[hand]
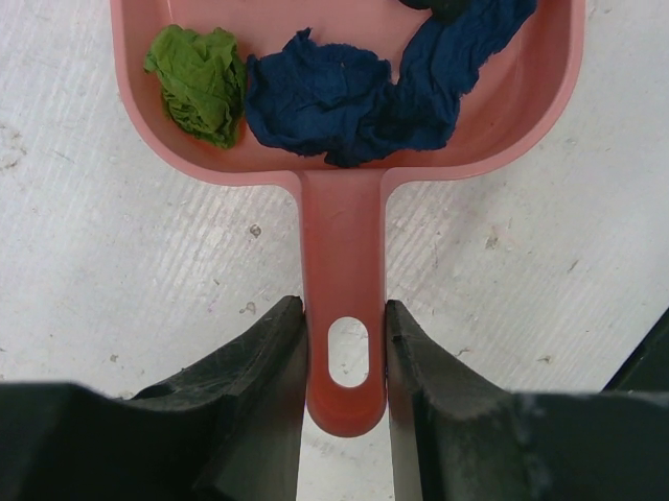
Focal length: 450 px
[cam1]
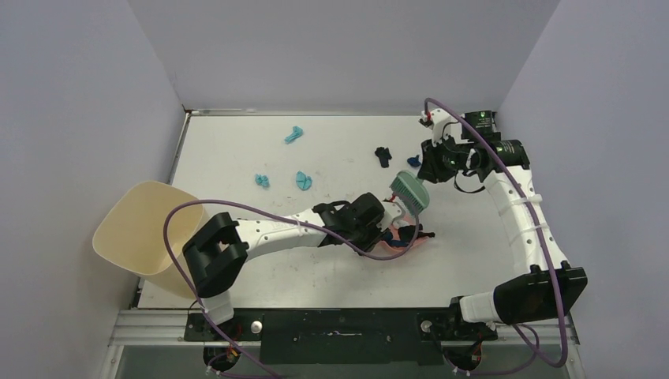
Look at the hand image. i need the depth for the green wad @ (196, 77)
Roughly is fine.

14 cm.

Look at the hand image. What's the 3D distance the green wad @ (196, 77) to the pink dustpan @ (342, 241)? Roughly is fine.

7 cm.

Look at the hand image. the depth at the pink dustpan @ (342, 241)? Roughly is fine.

14 cm.

